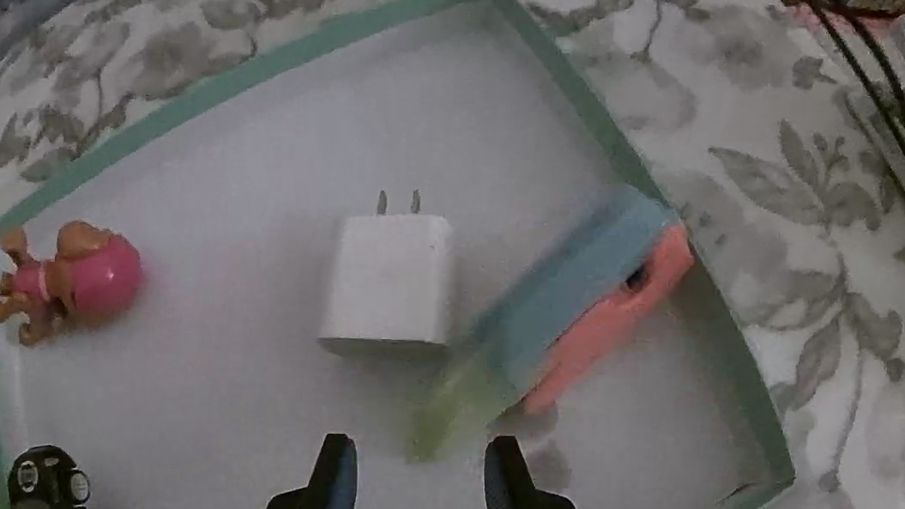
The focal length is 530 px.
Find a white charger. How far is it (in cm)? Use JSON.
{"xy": [393, 261], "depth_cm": 16.1}
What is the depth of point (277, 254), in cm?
19.9
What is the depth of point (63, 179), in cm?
20.9
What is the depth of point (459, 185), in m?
0.195
